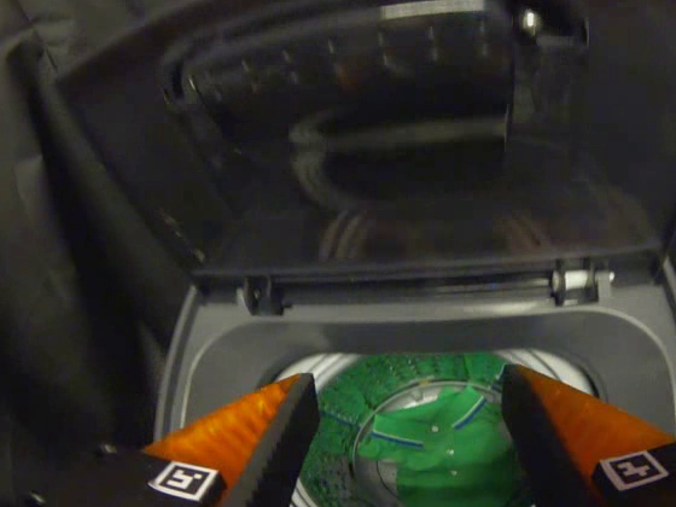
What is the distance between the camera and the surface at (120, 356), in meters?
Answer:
0.695 m
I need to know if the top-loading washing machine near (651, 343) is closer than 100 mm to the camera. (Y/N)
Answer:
N
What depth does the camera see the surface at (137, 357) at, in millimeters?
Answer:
765 mm
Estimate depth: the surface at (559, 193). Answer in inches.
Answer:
8.1 in
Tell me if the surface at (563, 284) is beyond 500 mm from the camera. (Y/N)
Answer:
N
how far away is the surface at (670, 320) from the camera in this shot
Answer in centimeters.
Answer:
20.4 cm
